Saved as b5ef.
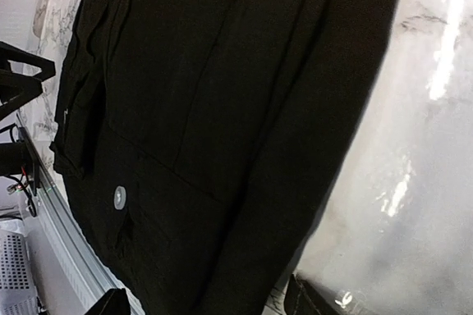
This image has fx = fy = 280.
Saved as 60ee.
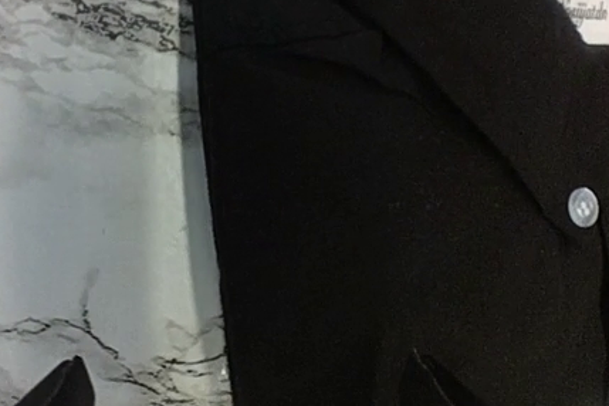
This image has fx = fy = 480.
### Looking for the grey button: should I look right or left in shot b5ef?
left

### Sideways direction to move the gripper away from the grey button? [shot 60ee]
left

